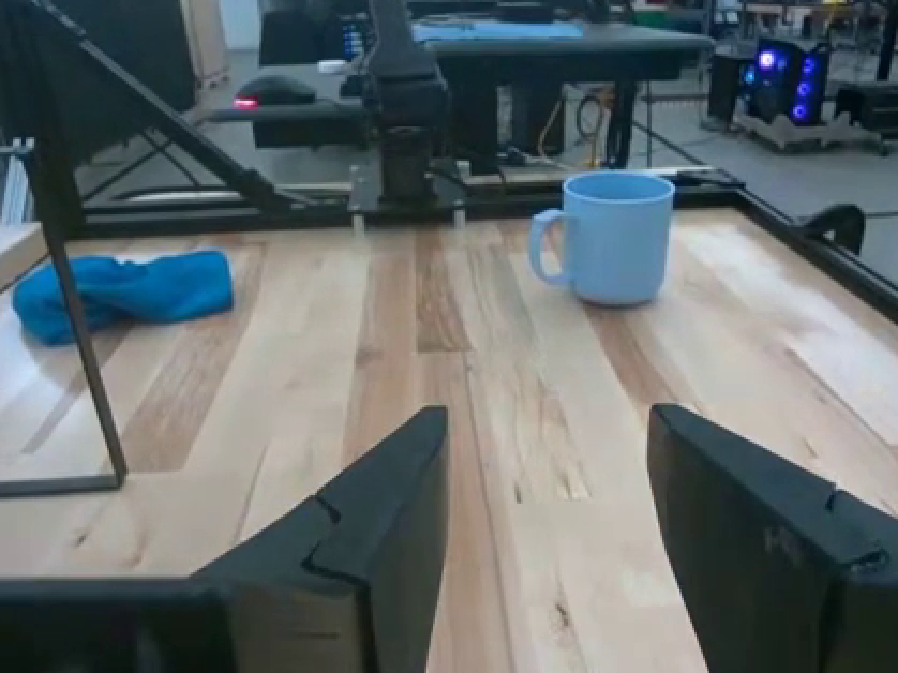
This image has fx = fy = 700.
The lateral move that lines the hand up with the mug is 0.09 m right.
